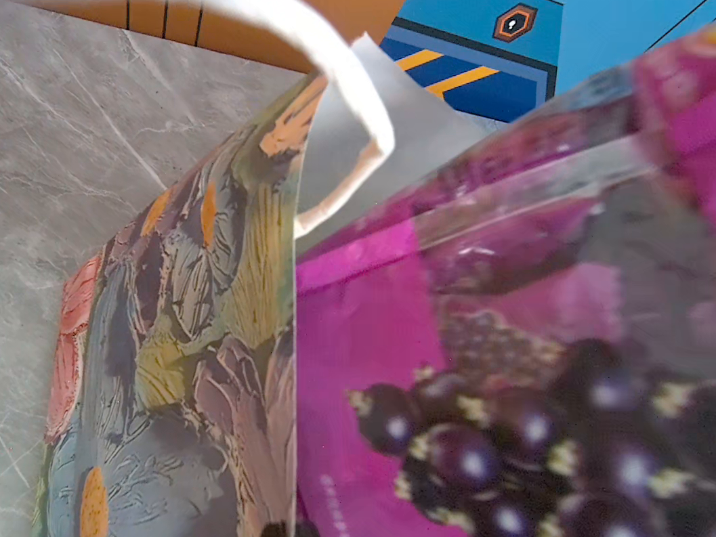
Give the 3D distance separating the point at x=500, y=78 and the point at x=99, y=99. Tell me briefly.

Roughly 480 mm in a straight line.

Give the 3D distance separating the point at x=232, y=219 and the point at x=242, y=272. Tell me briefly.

Roughly 15 mm in a straight line.

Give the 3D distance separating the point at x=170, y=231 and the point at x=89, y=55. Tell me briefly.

Roughly 392 mm in a straight line.

